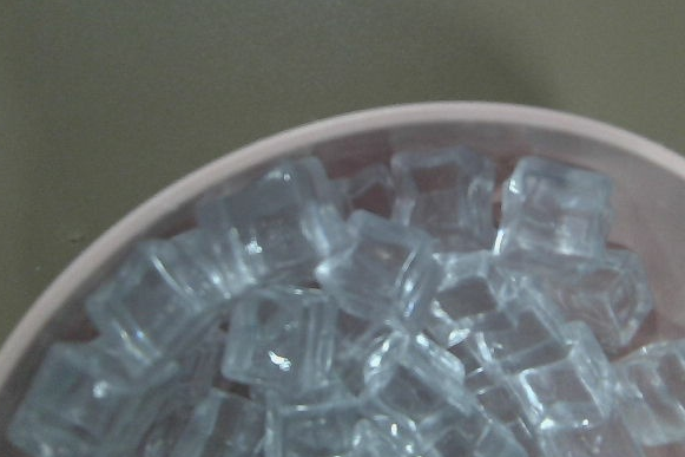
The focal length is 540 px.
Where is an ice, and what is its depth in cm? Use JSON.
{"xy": [443, 184], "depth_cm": 13.3}
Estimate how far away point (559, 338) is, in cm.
15.4
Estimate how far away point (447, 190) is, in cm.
13.3
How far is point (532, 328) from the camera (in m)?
0.15
